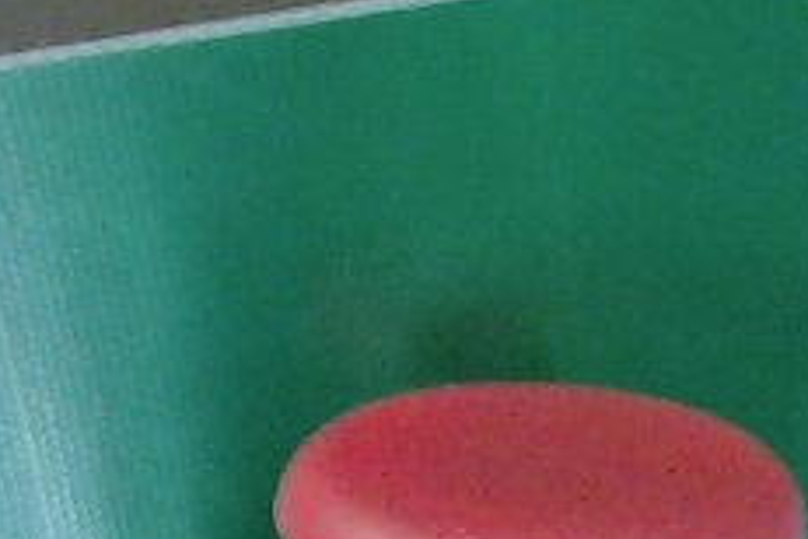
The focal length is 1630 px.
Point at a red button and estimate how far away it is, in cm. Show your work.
Pixel: (540, 526)
Edges: (281, 528), (806, 528)
Span in pixels = 806 - 281 = 525 px
True span: about 4.2 cm
Distance = focal length * true span / span in pixels = 1630 * 4.2 / 525 = 13.0 cm
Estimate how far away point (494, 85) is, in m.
0.140
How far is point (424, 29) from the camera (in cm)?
13.8
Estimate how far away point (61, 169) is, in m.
0.142
